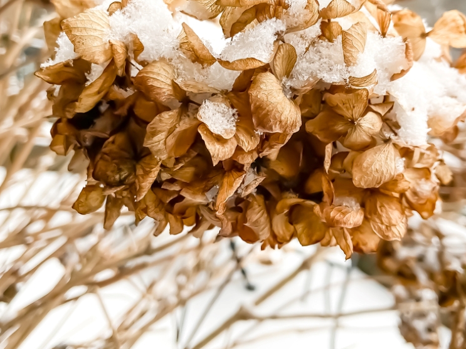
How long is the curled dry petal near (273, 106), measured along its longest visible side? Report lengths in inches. 0.8 in
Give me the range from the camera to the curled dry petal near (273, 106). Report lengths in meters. 0.186 m
